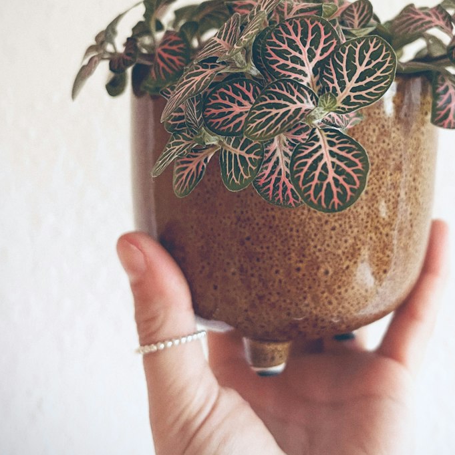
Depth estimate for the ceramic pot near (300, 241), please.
roughly 22.2 cm

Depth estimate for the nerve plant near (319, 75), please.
roughly 19.4 cm

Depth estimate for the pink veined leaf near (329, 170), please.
roughly 18.5 cm

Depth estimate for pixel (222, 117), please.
roughly 19.9 cm

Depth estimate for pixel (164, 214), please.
roughly 23.9 cm

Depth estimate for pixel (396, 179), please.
roughly 23.1 cm

